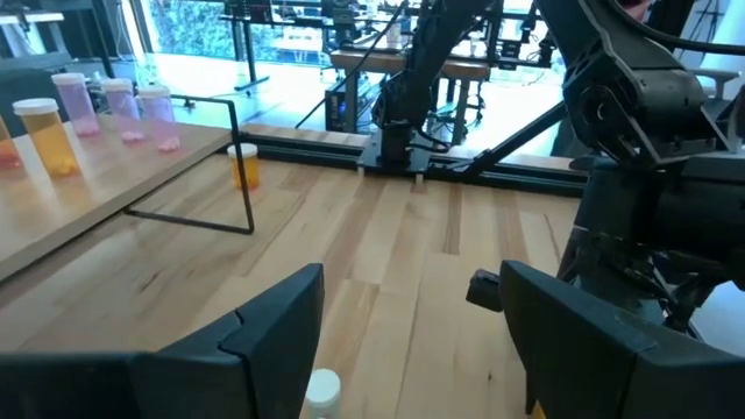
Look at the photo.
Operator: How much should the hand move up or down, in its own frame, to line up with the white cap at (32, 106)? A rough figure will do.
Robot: up: 3 cm
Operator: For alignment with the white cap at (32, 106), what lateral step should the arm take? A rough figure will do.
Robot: left: 28 cm
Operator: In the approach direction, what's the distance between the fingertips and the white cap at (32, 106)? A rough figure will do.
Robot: ~20 cm
